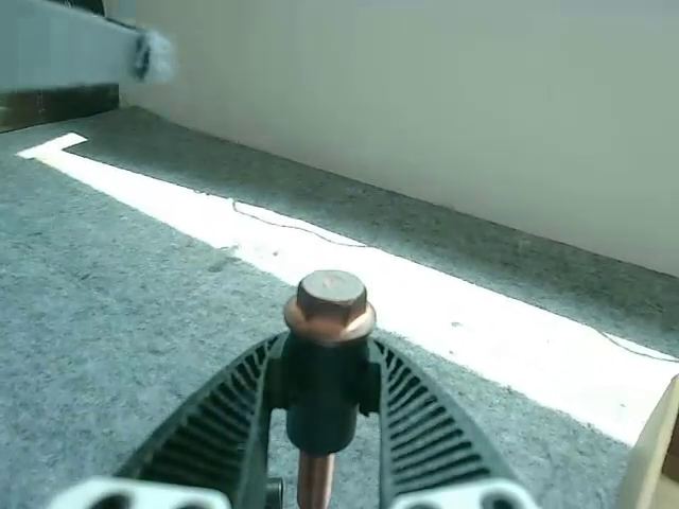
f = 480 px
Question: Can you estimate how far the bolt @ 330,305 is from the surface at 428,381?
Answer: about 2.7 centimetres

Question: Which of the surface at 108,31 or the surface at 486,153 is the shorter distance from the camera?
Answer: the surface at 108,31

Question: State how much farther from the camera the surface at 624,183 is than the bolt @ 330,305.
Answer: about 30.4 centimetres

Question: depth of the surface at 107,401
Answer: about 26.4 centimetres

Question: what is the distance from camera to the surface at 452,224 minus the distance to the surface at 561,55
Answer: about 8.0 centimetres

Question: How far away does the surface at 428,381 sit from the point where this was shot?
Answer: about 10.4 centimetres

Question: Distance from the surface at 108,31 to the surface at 624,183?
Answer: about 41.4 centimetres

